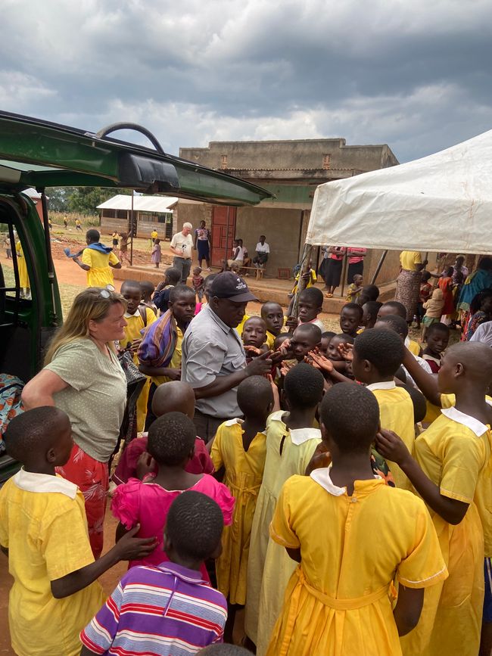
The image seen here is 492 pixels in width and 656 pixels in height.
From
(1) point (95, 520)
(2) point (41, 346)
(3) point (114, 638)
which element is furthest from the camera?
(2) point (41, 346)

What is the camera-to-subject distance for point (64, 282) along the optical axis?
53.0ft

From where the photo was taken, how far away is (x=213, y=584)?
2.82 metres

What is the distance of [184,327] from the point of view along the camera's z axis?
13.2 feet

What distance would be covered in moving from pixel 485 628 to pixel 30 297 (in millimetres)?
4018

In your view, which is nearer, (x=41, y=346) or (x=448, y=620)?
(x=448, y=620)

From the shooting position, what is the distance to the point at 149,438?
73.9 inches

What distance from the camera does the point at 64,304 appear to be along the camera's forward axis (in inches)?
471

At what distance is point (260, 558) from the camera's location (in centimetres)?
237

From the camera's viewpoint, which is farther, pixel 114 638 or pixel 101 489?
pixel 101 489

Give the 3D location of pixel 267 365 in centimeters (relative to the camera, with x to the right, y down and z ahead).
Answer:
(14, 24, 294)

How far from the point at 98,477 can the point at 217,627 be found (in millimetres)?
1279

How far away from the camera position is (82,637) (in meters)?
1.46

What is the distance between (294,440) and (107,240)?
31.2m

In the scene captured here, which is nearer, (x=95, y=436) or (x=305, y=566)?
(x=305, y=566)

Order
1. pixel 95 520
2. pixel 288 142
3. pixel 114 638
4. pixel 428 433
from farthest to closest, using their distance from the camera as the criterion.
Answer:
1. pixel 288 142
2. pixel 95 520
3. pixel 428 433
4. pixel 114 638

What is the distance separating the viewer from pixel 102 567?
68.3 inches

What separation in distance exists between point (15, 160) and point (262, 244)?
15384 mm

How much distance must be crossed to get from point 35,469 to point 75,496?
0.18 m

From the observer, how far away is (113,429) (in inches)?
99.1

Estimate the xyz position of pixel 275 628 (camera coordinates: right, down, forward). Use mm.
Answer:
(116, 1196, 1813)

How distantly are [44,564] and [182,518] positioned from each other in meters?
0.69

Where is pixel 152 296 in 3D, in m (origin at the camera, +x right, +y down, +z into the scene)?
(-1.38, -0.47, 6.71)
